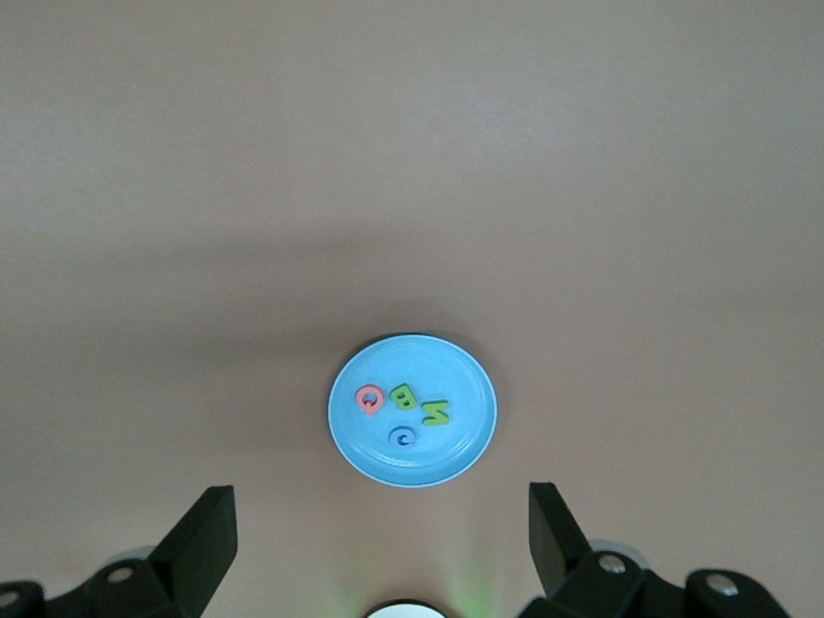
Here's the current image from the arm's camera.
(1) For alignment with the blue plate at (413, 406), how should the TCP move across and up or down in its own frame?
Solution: right: 1.4 cm / down: 10.4 cm
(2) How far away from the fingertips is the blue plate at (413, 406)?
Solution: 43.8 cm
